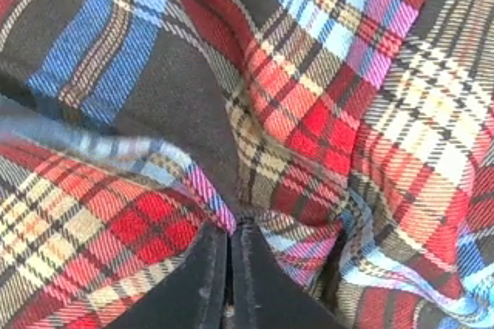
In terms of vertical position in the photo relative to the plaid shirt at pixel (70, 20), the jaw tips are further down.
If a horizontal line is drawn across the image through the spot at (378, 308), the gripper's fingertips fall above it.
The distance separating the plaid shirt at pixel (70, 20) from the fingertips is 70 millimetres.
